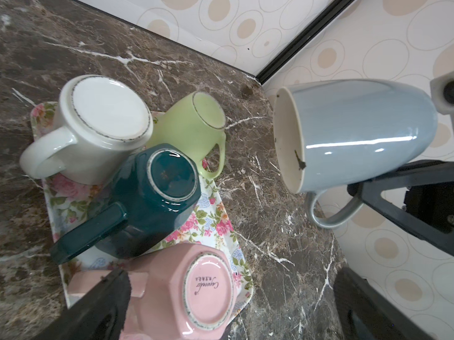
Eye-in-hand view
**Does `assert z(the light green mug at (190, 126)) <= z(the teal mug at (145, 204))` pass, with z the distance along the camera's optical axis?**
no

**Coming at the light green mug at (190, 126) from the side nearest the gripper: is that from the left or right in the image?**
right

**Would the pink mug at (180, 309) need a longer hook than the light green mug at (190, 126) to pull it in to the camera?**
no

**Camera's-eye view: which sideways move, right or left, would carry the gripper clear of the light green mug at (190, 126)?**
right

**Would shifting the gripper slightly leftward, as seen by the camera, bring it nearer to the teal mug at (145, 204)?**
yes

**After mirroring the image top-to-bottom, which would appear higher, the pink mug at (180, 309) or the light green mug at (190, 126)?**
the pink mug

